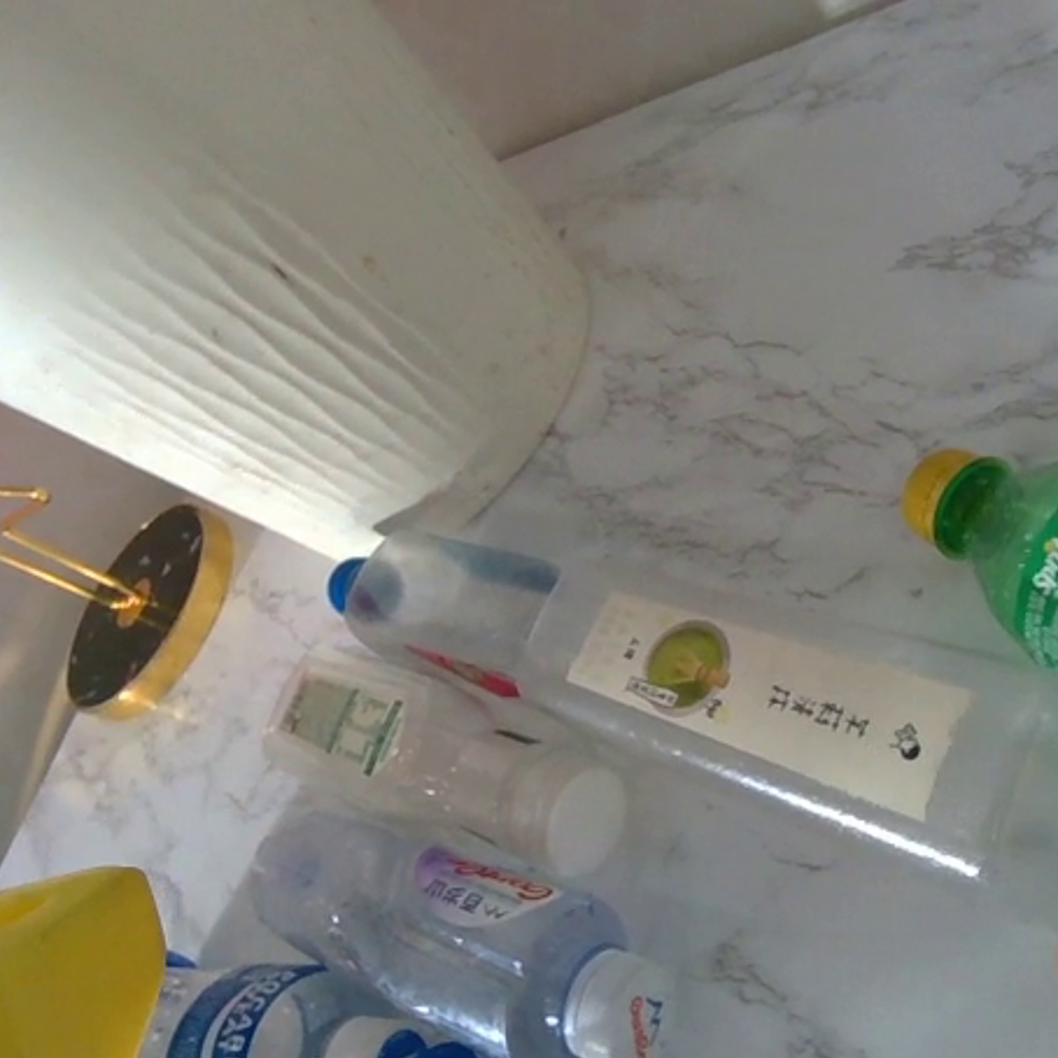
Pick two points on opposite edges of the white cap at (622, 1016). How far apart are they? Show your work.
Physical size ≈ 3.0 cm
Edges: (570, 995), (665, 1033)
Size in pixels = sqrt((665 - 570)^2 + (1033 - 995)^2) = 102 px
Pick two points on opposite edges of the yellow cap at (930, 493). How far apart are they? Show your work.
Physical size ≈ 2.6 cm
Edges: (914, 526), (953, 449)
Size in pixels = sqrt((953 - 914)^2 + (526 - 449)^2) = 86 px
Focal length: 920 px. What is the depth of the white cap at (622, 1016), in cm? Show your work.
Distance from the camera = focal length * physical size / size in pixels = 920 * 3.0 / 102 = 27.1 cm
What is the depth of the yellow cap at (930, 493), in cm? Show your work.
Distance from the camera = focal length * physical size / size in pixels = 920 * 2.6 / 86 = 27.8 cm
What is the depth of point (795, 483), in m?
0.349
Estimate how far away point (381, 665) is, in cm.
36.2
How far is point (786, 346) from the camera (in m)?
0.384
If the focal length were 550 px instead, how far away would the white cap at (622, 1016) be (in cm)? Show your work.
Distance from the camera = focal length * physical size / size in pixels = 550 * 3.0 / 102 = 16.2 cm
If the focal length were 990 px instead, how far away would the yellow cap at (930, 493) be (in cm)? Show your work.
Distance from the camera = focal length * physical size / size in pixels = 990 * 2.6 / 86 = 29.9 cm
